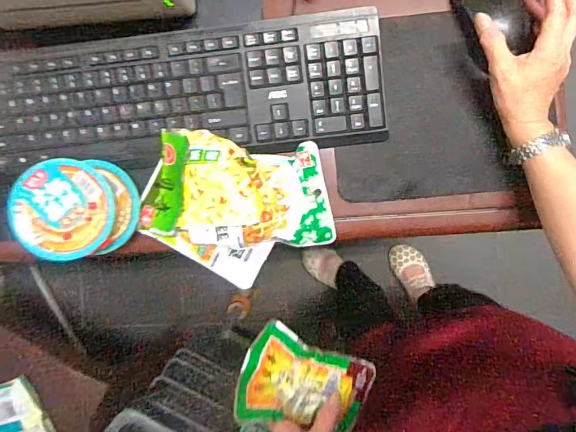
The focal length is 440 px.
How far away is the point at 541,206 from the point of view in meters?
0.399

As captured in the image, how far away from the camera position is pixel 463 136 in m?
0.457

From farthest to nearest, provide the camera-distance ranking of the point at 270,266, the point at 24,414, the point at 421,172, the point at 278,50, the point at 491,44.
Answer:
the point at 270,266 → the point at 24,414 → the point at 421,172 → the point at 278,50 → the point at 491,44

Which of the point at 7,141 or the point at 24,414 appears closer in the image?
the point at 7,141

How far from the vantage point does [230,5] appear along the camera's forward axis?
46.1 centimetres

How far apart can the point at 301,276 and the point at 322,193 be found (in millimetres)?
778

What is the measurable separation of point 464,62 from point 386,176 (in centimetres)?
14.9

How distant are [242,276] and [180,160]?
14.2cm

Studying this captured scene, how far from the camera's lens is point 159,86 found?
0.454m

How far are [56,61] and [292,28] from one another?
25.0 cm

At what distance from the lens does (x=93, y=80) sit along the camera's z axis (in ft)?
1.509

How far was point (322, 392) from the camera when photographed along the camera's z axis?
1.595 feet

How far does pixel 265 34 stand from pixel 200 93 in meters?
0.091

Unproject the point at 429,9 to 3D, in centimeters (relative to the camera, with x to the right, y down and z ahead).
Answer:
(15.2, -22.3, 44.5)

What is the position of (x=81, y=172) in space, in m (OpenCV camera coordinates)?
(-0.198, -0.043, 0.429)

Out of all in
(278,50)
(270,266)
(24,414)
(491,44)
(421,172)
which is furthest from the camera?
(270,266)

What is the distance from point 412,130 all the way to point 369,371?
0.276m

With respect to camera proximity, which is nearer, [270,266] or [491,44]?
[491,44]

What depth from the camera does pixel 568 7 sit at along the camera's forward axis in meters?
0.370

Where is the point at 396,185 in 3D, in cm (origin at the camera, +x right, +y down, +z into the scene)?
(12.3, -3.5, 48.8)

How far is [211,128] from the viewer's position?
1.503 ft

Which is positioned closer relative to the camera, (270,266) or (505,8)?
(505,8)

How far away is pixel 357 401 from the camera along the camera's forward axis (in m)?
0.509
